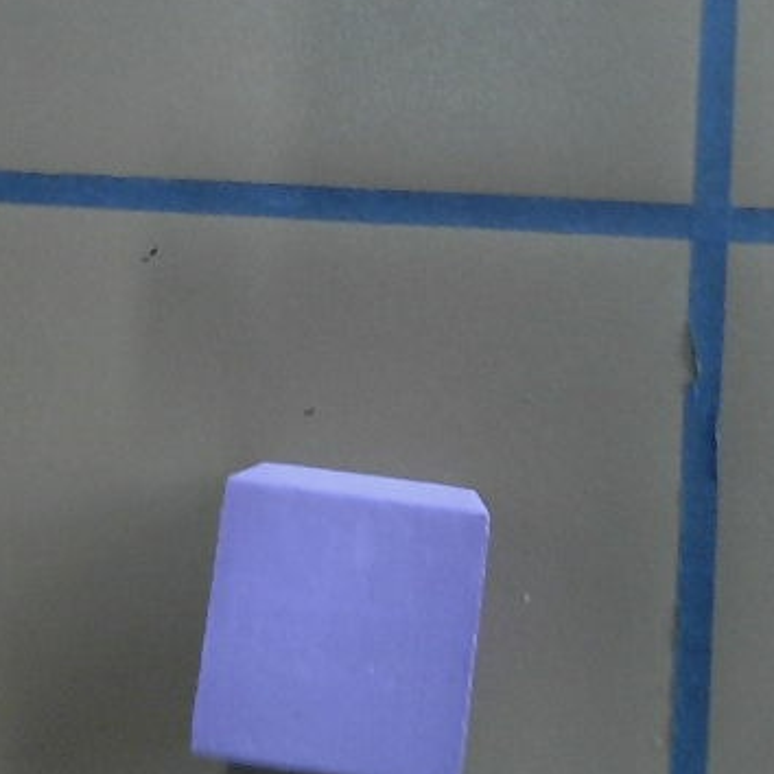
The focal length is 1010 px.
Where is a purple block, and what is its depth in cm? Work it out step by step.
Location: (346, 576)
Endpoints: (210, 608), (474, 643)
Apparent size = √((474 - 210)² + (643 - 608)²) = 266 px
Real size ≈ 5.9 cm
Distance from the camera = focal length · real size / apparent size = 1010 · 5.9 / 266 = 22.4 cm
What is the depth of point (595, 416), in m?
0.28
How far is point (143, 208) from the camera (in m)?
0.29
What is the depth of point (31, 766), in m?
0.28
